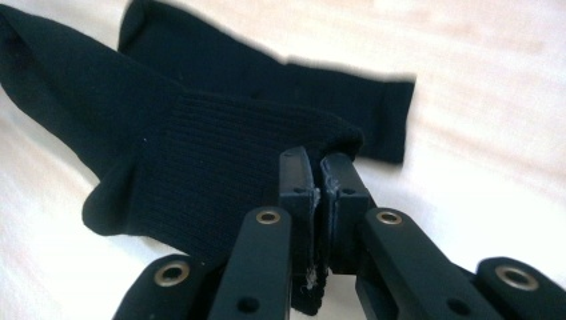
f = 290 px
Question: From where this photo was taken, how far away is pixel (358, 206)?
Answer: 7.6 cm

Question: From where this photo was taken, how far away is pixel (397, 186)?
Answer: 17.1 cm

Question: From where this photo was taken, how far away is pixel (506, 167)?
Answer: 17.1 cm

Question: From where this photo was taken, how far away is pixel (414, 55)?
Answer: 22.1 cm

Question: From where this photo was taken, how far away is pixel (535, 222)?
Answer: 15.4 cm

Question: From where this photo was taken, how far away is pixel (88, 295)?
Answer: 15.9 cm

